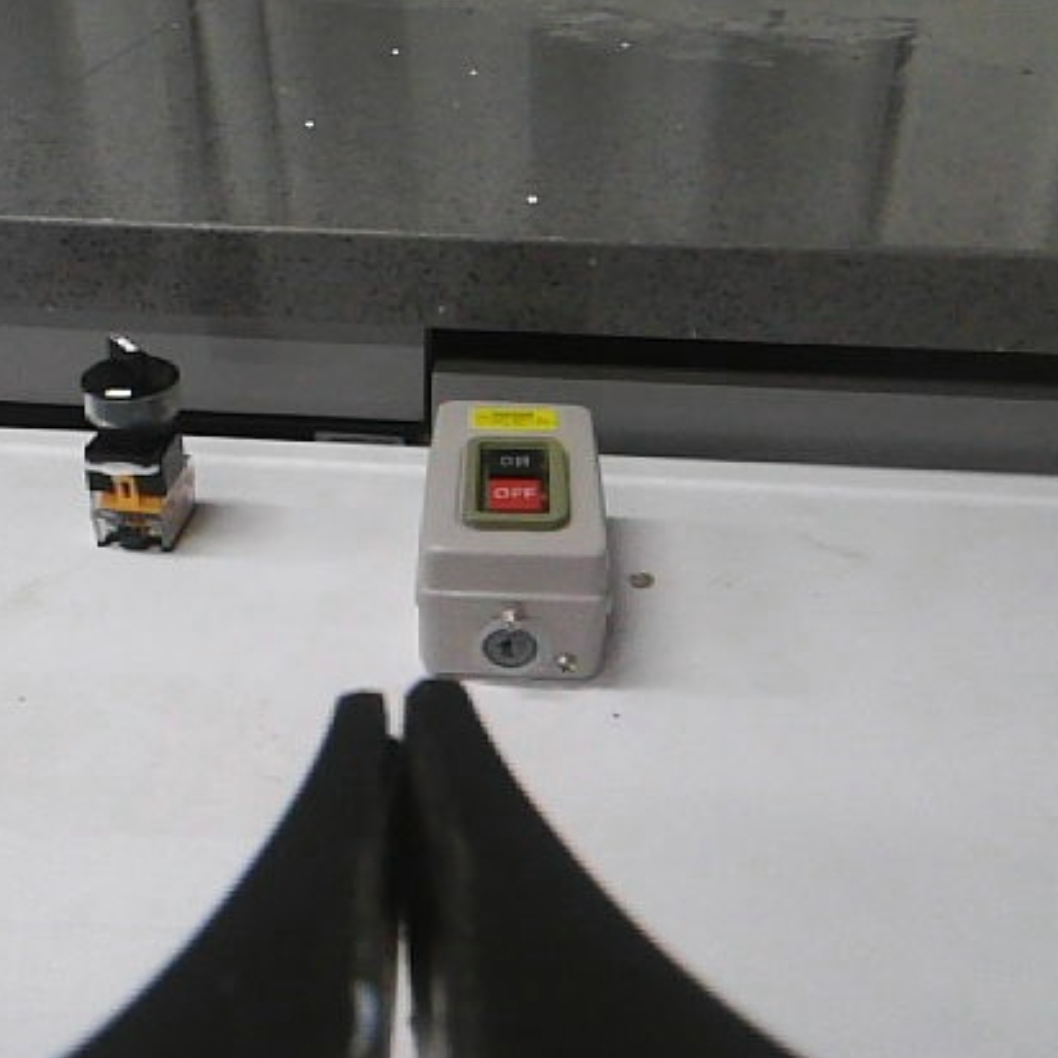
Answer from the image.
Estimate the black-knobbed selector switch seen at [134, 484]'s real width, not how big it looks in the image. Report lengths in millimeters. Approx. 34 mm.
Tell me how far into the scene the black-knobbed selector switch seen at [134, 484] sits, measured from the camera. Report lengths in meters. Approx. 0.451 m.
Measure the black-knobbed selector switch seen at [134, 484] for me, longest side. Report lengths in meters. Approx. 0.078 m.
